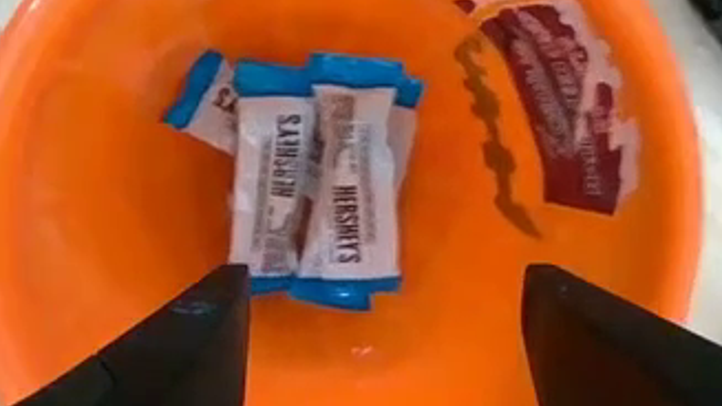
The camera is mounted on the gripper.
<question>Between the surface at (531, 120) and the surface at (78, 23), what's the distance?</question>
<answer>0.131 m.</answer>
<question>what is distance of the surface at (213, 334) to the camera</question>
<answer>0.079 m.</answer>
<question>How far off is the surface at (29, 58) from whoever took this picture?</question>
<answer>0.143 m.</answer>
